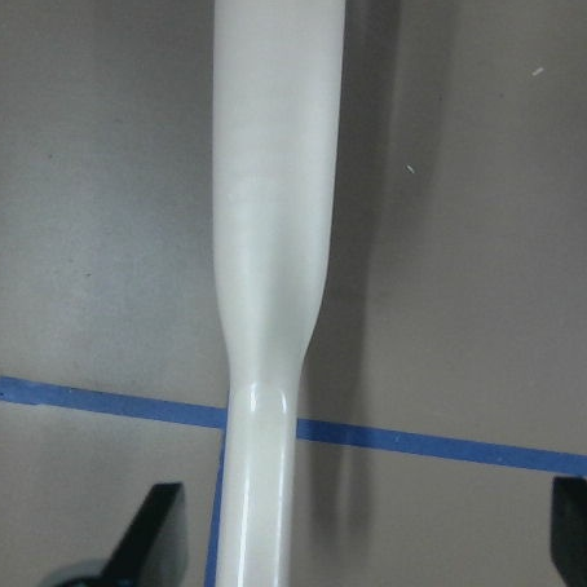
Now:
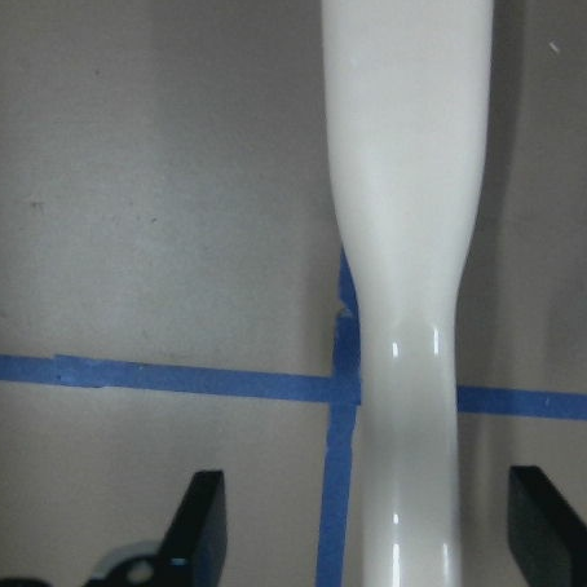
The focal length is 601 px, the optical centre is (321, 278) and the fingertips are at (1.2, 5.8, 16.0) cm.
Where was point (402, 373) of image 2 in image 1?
[256, 426]
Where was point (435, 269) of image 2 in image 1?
[285, 347]
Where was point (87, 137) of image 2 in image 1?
[38, 205]
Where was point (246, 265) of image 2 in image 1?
[161, 315]
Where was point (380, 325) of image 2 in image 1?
[243, 386]
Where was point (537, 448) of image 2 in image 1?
[389, 477]
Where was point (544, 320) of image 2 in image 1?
[398, 373]
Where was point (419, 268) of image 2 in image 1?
[273, 345]
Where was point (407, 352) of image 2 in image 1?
[261, 410]
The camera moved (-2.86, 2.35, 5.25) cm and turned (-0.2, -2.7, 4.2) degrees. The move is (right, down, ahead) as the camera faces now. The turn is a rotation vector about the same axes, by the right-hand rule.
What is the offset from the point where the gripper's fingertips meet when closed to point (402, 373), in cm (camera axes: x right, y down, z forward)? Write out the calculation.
Same point in image 1: (256, 426)
Lens distortion: small
Without the rotation = (256, 426) rotated by (0.2, 2.7, -4.2) degrees = (295, 427)
Disparity in x = 295 - 402 = -107 px
Pixels from centre = 295 - 321 = -26 px
Depth = (focal length × move right - pixels from centre × move ahead) / disparity = (601 × (-2.86) - (-26) × 5.25) / (-107) = (-1718.86 - (-136.5)) / (-107) = -1582.36 / (-107) = 14.8 cm
Right of the camera = (x - centre x) × depth / focal length = (402 - 321) × 14.8 / 601 = 2.0 cm
Down from the camera = (y - centre y) × depth / focal length = (373 - 278) × 14.8 / 601 = 2.3 cm
From the fingertips = (right, down, depth) - fingertips = (2.0, 2.3, 14.8) - (1.2, 5.8, 16.0) = (0.8, -3.5, -1.2) cm
Between the fingers? no
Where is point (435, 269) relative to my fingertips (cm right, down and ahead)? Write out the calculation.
Same point in image 1: (285, 347)
Lens distortion: small
Without the rotation = (285, 347) rotated by (0.2, 2.7, -4.2) degrees = (318, 346)
Disparity in x = 318 - 435 = -117 px
Pixels from centre = 318 - 321 = -3 px
Depth = (focal length × move right - pixels from centre × move ahead) / disparity = (601 × (-2.86) - (-3) × 5.25) / (-117) = (-1718.86 - (-15.75)) / (-117) = -1703.11 / (-117) = 14.6 cm
Right of the camera = (x - centre x) × depth / focal length = (435 - 321) × 14.6 / 601 = 2.8 cm
Down from the camera = (y - centre y) × depth / focal length = (269 - 278) × 14.6 / 601 = -0.2 cm
From the fingertips = (right, down, depth) - fingertips = (2.8, -0.2, 14.6) - (1.2, 5.8, 16.0) = (1.6, -6.0, -1.4) cm
Between the fingers? no
